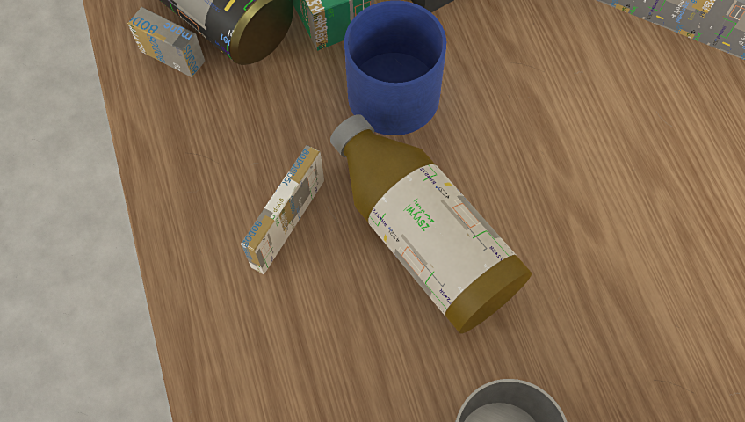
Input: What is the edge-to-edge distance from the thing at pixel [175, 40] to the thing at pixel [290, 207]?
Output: 12.8 cm
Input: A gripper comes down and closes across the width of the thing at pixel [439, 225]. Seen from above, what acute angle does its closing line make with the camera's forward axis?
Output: 53 deg
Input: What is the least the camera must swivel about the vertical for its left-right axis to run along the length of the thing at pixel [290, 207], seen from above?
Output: 61 deg
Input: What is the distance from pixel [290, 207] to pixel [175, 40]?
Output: 16.2 cm
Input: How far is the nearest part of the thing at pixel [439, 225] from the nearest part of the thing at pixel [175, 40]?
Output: 13.3 cm
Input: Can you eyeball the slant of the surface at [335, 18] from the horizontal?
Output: 90 deg
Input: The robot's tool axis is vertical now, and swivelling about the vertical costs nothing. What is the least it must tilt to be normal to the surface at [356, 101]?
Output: 90 deg
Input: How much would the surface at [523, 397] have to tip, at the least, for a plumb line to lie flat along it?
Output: 6 deg
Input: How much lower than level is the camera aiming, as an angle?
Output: 67 deg
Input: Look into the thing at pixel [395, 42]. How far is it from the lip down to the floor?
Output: 6.1 cm
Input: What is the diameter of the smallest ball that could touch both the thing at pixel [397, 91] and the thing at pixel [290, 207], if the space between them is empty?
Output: 5.5 cm
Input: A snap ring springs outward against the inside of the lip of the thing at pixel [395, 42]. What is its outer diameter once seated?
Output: 6.6 cm
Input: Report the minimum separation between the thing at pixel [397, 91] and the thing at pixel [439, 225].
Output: 0.9 cm
